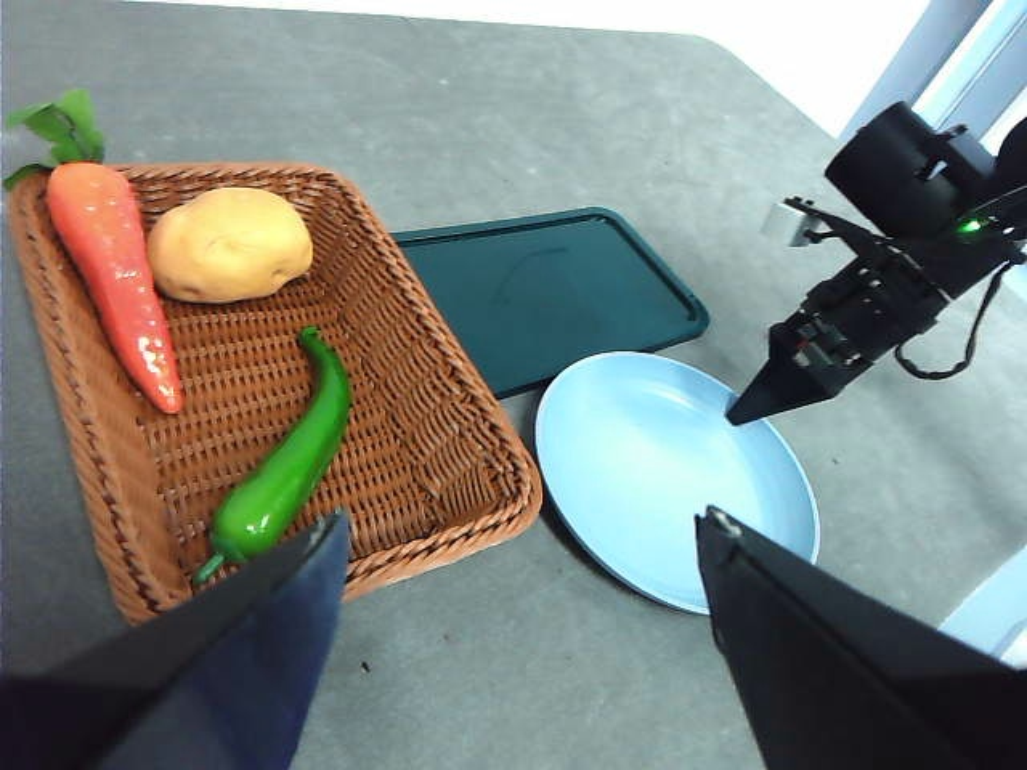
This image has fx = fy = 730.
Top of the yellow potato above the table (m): 0.07
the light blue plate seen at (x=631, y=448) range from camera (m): 0.50
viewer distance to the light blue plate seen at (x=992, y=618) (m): 0.52
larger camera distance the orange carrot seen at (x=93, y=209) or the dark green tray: dark green tray
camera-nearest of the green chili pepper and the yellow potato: green chili pepper
